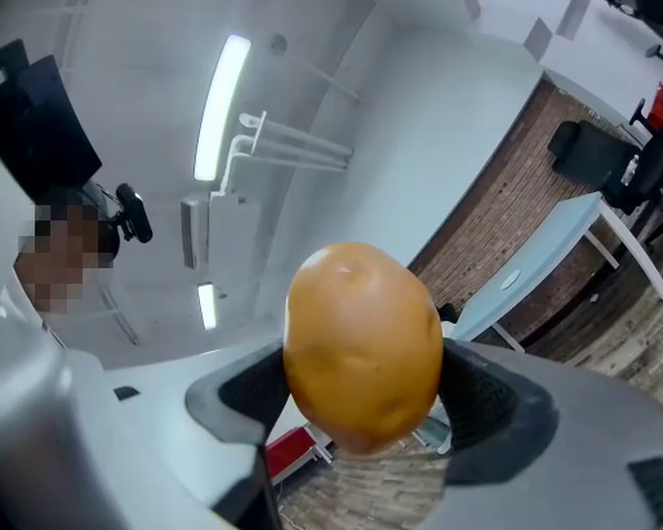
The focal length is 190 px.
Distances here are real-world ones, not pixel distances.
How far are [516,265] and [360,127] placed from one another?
6.940 feet

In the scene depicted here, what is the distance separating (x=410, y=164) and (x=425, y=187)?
0.921 ft

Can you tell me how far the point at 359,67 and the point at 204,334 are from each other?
4.77 meters

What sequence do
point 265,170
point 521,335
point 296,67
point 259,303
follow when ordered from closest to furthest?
point 521,335 < point 296,67 < point 265,170 < point 259,303

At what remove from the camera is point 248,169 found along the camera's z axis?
6.699ft

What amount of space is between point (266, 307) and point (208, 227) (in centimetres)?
253.0

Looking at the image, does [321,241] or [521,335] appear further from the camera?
[321,241]

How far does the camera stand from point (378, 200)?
1.96 meters

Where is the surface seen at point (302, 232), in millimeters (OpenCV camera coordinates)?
(-451, -489, 2973)

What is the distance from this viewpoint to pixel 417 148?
5.025 feet

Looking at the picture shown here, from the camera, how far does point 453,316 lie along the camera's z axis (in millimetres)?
1494

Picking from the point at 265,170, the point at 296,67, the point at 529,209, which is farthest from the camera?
the point at 265,170

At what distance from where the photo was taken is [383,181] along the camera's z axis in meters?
1.87

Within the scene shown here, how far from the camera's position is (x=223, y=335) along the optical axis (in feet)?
11.83

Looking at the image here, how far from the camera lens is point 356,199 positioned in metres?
2.16

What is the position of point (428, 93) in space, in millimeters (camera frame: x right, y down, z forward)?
(884, -1638, 1294)

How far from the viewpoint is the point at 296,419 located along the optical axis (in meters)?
2.45

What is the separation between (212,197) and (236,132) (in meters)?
0.75

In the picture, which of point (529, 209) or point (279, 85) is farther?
point (279, 85)

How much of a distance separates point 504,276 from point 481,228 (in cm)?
53.8

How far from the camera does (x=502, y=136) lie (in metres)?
0.98

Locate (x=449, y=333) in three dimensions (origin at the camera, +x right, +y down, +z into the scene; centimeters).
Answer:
(92.1, 57.0, 135.4)
